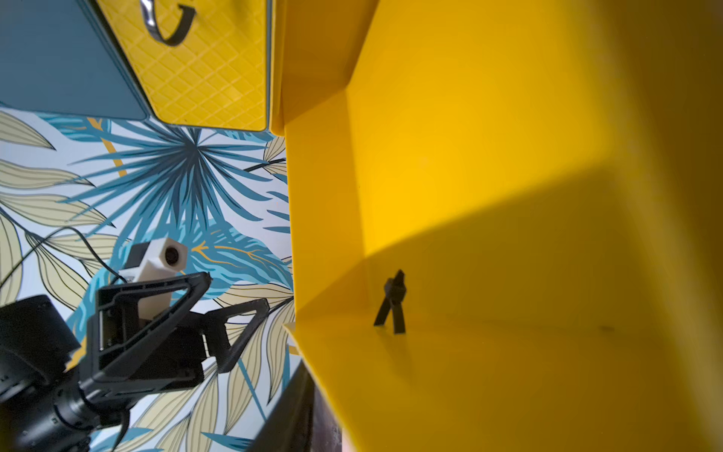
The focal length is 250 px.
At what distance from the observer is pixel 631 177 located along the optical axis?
55mm

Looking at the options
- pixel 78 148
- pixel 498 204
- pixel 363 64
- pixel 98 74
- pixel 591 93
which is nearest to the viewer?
pixel 591 93

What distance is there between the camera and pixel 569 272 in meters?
0.069

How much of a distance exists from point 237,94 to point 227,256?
0.543 meters

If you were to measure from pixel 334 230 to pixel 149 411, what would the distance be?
60.2 centimetres

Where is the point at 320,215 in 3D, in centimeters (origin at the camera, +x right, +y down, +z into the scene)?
(-2.6, -0.5, 18.9)

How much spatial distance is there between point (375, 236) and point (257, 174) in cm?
61.3

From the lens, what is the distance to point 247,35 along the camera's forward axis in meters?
0.127

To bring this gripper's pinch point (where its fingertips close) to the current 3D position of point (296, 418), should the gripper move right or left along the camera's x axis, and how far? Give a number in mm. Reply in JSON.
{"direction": "left", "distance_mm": 17}

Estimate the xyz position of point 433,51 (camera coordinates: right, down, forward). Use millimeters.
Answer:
(35, -70, 111)

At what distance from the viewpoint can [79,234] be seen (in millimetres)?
541

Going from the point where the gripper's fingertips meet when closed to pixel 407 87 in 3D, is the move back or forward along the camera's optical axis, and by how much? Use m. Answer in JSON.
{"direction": "forward", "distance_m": 0.038}

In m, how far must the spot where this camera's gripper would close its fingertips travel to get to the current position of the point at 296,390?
0.026

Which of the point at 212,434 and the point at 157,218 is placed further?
the point at 157,218

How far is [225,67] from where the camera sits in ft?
0.469

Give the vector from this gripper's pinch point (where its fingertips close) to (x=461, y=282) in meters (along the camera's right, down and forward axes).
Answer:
(0.044, -0.027, 0.011)

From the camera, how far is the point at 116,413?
0.214 m

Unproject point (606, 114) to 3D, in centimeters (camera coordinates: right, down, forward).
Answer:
(5.8, -2.3, 5.8)

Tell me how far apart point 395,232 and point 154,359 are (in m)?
0.223

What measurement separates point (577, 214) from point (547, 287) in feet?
0.072

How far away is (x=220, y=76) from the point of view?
0.148 m

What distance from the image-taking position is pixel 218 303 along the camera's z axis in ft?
1.937

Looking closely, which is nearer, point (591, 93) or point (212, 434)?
point (591, 93)

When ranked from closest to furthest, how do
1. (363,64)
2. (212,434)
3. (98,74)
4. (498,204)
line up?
(498,204)
(98,74)
(363,64)
(212,434)

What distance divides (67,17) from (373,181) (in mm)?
164

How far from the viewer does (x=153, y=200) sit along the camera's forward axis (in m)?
0.605

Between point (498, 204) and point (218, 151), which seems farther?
point (218, 151)
